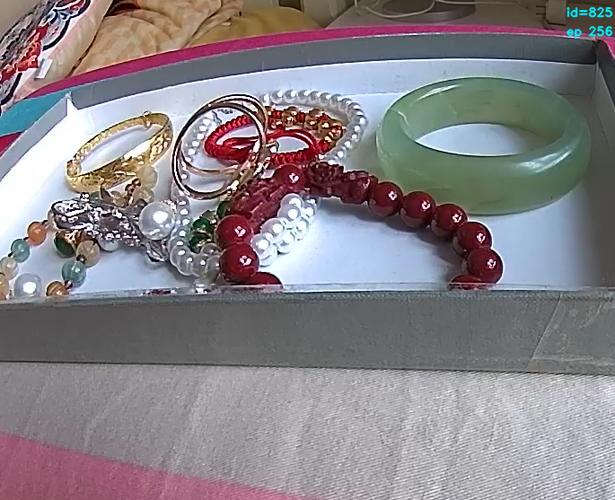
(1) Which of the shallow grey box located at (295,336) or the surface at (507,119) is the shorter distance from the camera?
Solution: The shallow grey box located at (295,336)
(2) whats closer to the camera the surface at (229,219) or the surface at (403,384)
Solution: The surface at (403,384)
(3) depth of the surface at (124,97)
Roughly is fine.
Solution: About 0.31 meters
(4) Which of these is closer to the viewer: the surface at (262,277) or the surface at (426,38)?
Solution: The surface at (262,277)
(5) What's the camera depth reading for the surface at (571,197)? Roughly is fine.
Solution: About 0.17 meters
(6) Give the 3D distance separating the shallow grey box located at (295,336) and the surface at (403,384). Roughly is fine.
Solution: About 0.03 meters
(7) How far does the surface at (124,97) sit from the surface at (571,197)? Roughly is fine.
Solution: About 0.25 meters
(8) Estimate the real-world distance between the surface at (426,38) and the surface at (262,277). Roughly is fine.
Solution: About 0.16 meters
